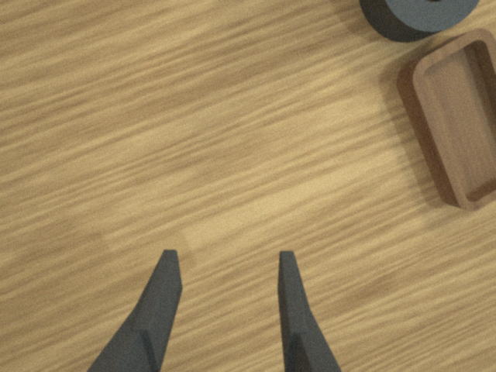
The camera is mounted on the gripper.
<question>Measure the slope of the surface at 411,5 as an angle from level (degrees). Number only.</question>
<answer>0</answer>
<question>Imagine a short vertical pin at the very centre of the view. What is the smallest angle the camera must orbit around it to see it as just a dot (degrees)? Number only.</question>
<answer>13</answer>
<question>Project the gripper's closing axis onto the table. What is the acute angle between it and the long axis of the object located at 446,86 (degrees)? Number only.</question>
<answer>61</answer>
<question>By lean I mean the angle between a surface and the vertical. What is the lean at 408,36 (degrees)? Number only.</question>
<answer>0</answer>
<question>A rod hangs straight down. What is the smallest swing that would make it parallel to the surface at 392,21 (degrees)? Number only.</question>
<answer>0</answer>
